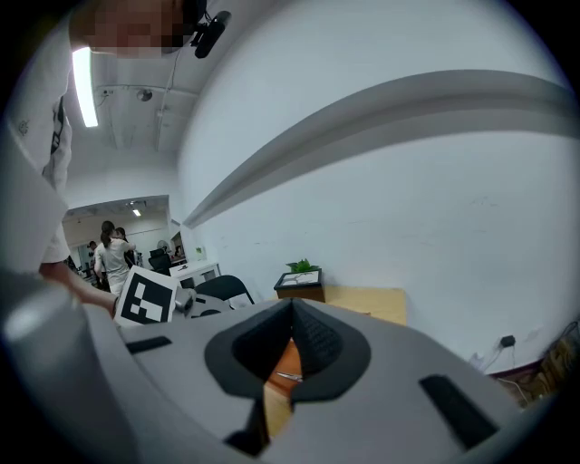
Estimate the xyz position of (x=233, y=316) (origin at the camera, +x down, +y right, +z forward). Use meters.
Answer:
(0.047, -0.032, 0.064)

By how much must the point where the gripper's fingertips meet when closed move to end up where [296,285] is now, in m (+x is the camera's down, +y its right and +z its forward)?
(0.180, 0.032, 0.459)

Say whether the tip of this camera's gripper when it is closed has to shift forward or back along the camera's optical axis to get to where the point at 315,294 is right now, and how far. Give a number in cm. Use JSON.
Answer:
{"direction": "forward", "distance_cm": 43.6}

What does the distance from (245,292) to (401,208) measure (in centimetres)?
121.5

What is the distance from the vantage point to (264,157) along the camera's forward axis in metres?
0.748

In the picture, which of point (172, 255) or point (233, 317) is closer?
point (233, 317)

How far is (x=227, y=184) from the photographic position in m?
1.059

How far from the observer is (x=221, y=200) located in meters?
1.394

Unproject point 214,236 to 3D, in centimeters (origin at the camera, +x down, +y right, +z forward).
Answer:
(7.9, -103.1, 169.8)

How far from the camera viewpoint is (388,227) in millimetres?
496

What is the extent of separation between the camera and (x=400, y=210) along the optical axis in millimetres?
457

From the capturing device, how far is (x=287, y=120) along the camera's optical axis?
0.514 meters

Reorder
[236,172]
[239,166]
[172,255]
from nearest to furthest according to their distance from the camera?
[239,166], [236,172], [172,255]

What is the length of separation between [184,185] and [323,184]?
8.109ft

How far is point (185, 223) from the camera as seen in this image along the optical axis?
2.447 meters

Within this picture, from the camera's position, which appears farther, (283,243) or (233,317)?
(283,243)

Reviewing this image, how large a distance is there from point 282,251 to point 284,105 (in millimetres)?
833

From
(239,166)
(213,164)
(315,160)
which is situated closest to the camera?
(315,160)

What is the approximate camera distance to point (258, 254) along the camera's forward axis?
3.565 feet

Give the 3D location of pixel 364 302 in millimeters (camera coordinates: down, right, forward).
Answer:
(295, 306, 490)

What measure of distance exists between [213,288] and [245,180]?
91.1 cm

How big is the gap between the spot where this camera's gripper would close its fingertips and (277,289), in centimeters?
51.9

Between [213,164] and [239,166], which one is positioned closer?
[239,166]

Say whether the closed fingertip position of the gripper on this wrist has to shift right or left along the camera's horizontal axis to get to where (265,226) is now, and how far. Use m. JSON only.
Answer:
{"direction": "left", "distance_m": 0.173}

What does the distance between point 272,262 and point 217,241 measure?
1.074m

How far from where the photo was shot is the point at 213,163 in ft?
3.423

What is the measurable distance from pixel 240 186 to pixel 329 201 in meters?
0.819
